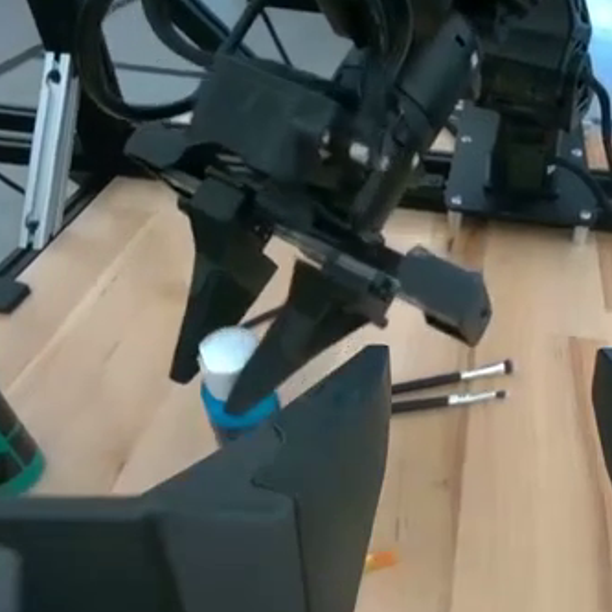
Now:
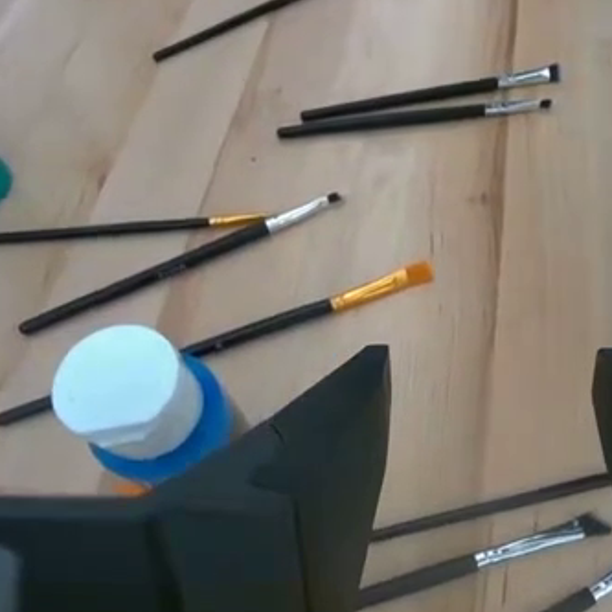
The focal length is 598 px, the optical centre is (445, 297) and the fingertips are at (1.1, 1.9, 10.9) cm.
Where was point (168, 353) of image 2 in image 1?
out of view
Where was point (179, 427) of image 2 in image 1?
out of view
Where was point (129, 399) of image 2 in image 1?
out of view
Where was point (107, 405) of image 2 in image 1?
out of view
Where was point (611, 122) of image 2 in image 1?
[556, 408]
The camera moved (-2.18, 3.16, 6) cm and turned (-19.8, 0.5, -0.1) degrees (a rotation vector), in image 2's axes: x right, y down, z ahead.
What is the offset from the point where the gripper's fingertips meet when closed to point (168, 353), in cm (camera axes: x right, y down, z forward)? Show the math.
In image 1: out of view, so can't triangulate
Estimated depth ≈ 13.7 cm
Right of the camera = (x − centre x) × depth ÷ focal length = (168 − 445) × 13.7 ÷ 598 = -6.3 cm
Down from the camera = (y − centre y) × depth ÷ focal length = (353 − 297) × 13.7 ÷ 598 = 1.3 cm
From the fingertips = (right, down, depth) − fingertips = (-6.3, 1.3, 13.7) − (1.1, 1.9, 10.9) = (-7.4, -0.6, 2.8) cm
Between the fingers? no
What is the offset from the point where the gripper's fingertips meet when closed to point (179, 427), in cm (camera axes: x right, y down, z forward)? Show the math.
In image 1: out of view, so can't triangulate
Estimated depth ≈ 14.5 cm
Right of the camera = (x − centre x) × depth ÷ focal length = (179 − 445) × 14.5 ÷ 598 = -6.4 cm
Down from the camera = (y − centre y) × depth ÷ focal length = (427 − 297) × 14.5 ÷ 598 = 3.2 cm
From the fingertips = (right, down, depth) − fingertips = (-6.4, 3.2, 14.5) − (1.1, 1.9, 10.9) = (-7.5, 1.3, 3.6) cm
Between the fingers? no
